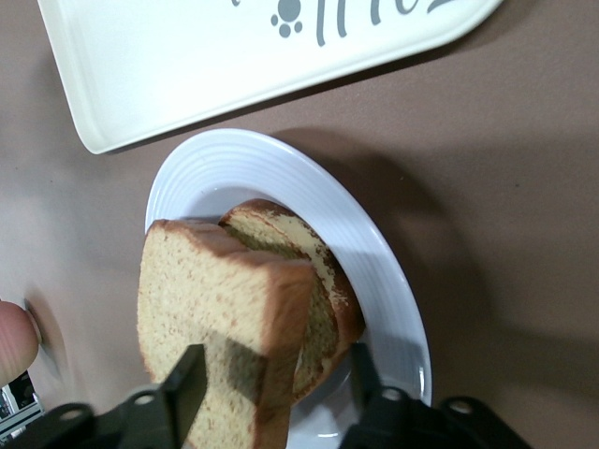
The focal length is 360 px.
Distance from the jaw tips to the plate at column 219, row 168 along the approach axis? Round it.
5 cm
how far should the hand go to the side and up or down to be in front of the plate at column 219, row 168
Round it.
3 cm left / 9 cm up
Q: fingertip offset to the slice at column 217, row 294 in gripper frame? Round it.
3 cm left / 3 cm up / 0 cm forward
